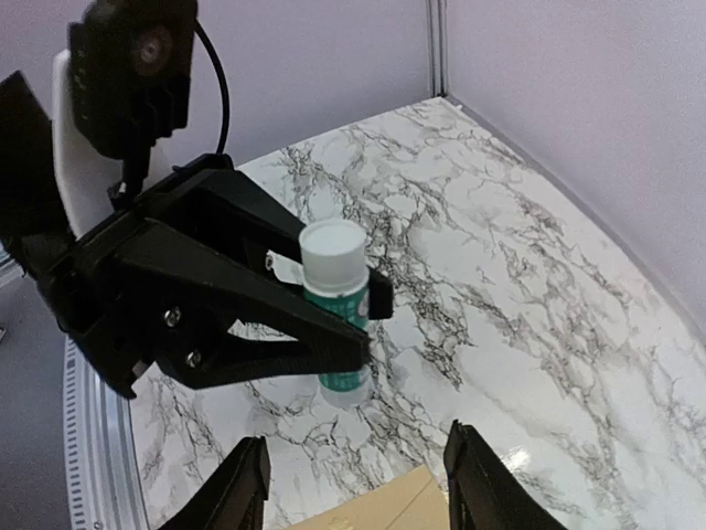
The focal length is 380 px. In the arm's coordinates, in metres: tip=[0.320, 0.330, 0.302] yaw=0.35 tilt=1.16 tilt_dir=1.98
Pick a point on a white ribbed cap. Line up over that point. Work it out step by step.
White ribbed cap: pixel (332, 243)
Where the gripper would land: (386, 508)
Gap right in the image ~ 0.000 m
Gap up in the image ~ 0.050 m
Image right, in the arm's axes = (cos(yaw), sin(yaw)) = (cos(0.35), sin(0.35)) = (0.939, 0.343)
Image up, in the arm's axes = (-sin(yaw), cos(yaw)) = (-0.343, 0.939)
Move = gap right * image right + gap up * image up = 0.000 * (0.939, 0.343) + 0.050 * (-0.343, 0.939) = (-0.017, 0.047) m
Target = tip + move = (0.320, 0.330) + (-0.017, 0.047) = (0.303, 0.377) m
Distance to move = sqrt((-0.017)**2 + 0.047**2) = 0.050 m
Lined up before moving (within 0.02 m)? 0.050 >= 0.02, so no
